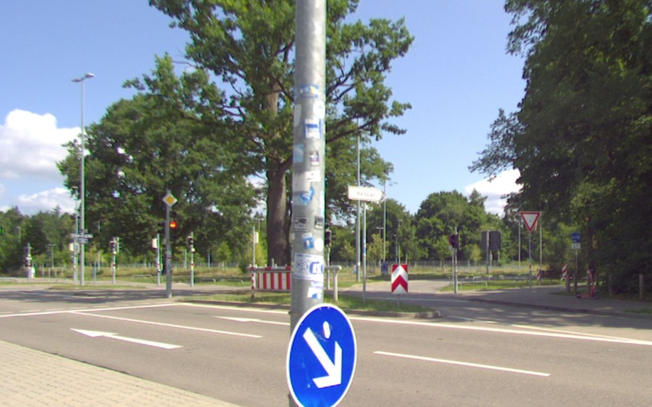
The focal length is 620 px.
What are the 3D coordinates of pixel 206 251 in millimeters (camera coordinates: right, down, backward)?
(-12816, 5245, -70892)

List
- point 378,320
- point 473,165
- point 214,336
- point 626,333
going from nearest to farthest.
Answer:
1. point 626,333
2. point 214,336
3. point 378,320
4. point 473,165

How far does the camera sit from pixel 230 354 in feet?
33.6

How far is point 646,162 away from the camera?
22.2 metres

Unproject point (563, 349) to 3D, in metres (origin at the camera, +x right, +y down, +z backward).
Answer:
(3.77, 2.25, -9.40)

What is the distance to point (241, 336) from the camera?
509 inches

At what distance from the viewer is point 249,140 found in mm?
30451

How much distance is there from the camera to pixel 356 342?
36.6ft

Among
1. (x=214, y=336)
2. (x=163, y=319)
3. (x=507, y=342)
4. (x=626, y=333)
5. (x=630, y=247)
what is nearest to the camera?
(x=507, y=342)

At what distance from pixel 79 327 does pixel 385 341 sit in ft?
27.3

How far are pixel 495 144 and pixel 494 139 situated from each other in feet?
0.80

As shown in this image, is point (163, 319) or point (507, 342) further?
point (163, 319)

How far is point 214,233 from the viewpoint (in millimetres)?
70904

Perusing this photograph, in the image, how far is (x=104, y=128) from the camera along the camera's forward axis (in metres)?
72.0

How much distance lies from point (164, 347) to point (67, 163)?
216 feet

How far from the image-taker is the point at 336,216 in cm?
5247

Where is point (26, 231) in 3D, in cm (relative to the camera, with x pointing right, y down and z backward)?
(-3389, 342, -7778)

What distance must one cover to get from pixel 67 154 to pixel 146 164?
797 cm

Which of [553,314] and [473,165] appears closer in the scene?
[553,314]

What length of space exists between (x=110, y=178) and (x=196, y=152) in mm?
9118

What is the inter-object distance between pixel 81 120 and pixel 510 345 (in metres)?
35.3

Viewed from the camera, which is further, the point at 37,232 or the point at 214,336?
the point at 37,232

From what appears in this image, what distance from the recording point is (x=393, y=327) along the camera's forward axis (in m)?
13.6
